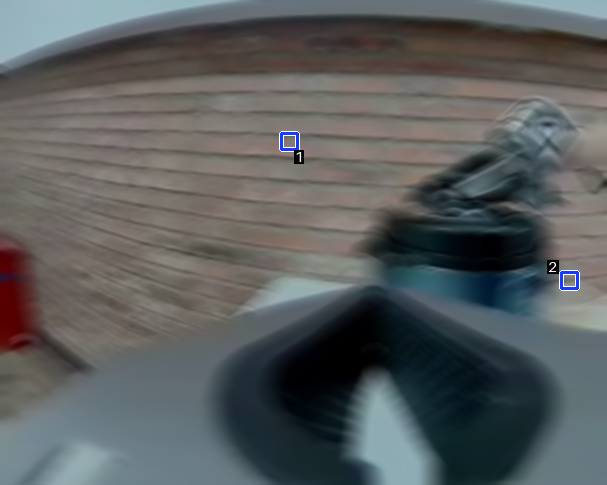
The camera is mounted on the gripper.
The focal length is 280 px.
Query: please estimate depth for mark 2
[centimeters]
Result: about 55.7 centimeters
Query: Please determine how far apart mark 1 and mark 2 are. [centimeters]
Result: about 83.5 centimeters
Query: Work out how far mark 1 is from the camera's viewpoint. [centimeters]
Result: about 69.0 centimeters
